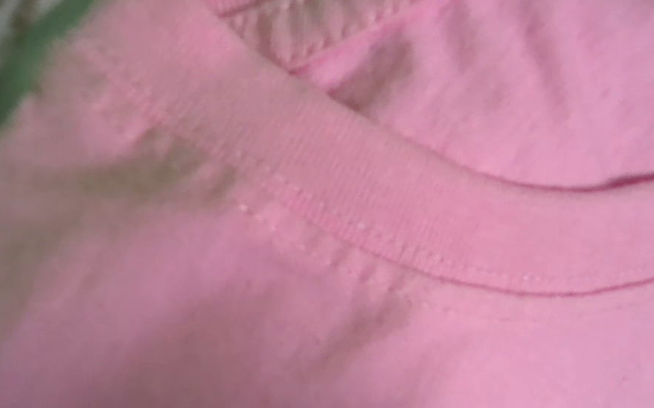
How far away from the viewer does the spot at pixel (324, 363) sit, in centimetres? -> About 8.6 centimetres.
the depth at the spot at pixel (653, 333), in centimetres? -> Depth: 10.0 centimetres.
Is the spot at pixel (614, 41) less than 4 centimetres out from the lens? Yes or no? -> no
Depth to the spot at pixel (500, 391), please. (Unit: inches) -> It's about 3.7 inches away.
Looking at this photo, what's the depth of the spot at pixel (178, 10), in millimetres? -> It's 76 millimetres away.
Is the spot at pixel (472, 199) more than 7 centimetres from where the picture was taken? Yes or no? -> yes
